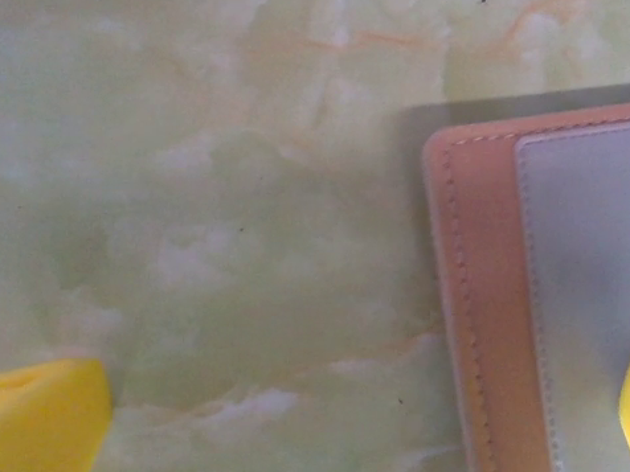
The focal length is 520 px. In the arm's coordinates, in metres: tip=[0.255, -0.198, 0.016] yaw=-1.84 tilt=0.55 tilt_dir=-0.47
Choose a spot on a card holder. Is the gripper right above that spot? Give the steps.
Card holder: at (604, 236)
Where the gripper would land: (359, 344)
Gap right in the picture ≈ 0.049 m
Gap up in the picture ≈ 0.021 m
Picture right, in the arm's axes = (cos(yaw), sin(yaw)) = (cos(-1.84), sin(-1.84)) = (-0.266, -0.964)
Picture up, in the arm's axes = (-sin(yaw), cos(yaw)) = (0.964, -0.266)
Move = gap right × picture right + gap up × picture up = 0.049 × (-0.266, -0.964) + 0.021 × (0.964, -0.266) = (0.007, -0.053) m
Goal = tip + move = (0.255, -0.198) + (0.007, -0.053) = (0.262, -0.251) m
Distance to move = √(0.007² + (-0.053)²) = 0.053 m
Lined up (within 0.02 m)? 0.053 ≥ 0.02, so no
